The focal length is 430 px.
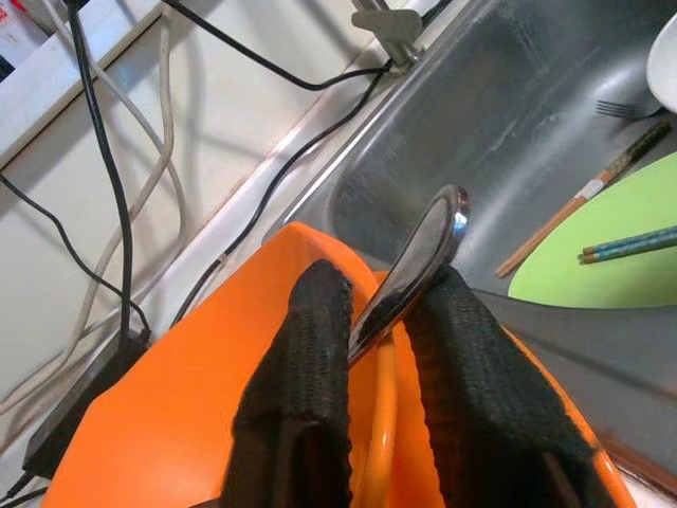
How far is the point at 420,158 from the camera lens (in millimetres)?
419

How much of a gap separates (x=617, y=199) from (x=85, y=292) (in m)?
0.49

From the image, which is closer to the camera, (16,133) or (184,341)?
(184,341)

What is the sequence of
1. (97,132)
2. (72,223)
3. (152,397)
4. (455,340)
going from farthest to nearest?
(72,223) > (97,132) > (152,397) > (455,340)

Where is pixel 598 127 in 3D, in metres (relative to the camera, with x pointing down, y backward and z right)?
(-0.137, -0.445, 0.267)

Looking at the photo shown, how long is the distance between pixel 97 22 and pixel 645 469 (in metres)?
0.46

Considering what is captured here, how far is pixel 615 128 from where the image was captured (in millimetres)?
431

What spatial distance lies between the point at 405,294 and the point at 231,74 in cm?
42.7

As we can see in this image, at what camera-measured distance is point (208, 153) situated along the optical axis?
1.469ft

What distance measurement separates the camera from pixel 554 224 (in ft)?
1.28

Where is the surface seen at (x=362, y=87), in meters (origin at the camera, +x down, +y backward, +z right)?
(-0.194, -0.485, 0.022)

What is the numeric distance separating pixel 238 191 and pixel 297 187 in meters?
0.07

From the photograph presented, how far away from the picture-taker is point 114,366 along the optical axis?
1.272 ft

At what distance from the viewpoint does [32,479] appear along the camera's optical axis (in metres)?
0.39

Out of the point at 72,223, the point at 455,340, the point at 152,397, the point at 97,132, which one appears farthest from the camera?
the point at 72,223

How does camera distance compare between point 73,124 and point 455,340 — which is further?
point 73,124

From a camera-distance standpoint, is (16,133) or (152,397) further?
(16,133)

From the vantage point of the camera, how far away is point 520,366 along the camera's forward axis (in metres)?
0.06

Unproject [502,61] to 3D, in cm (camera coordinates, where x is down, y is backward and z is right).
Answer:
(-20.5, -44.5, 16.7)

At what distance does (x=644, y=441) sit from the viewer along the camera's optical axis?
0.364 feet

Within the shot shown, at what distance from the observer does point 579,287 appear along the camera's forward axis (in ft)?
1.09

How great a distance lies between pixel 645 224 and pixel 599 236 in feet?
0.11

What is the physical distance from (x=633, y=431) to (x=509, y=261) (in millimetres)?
302
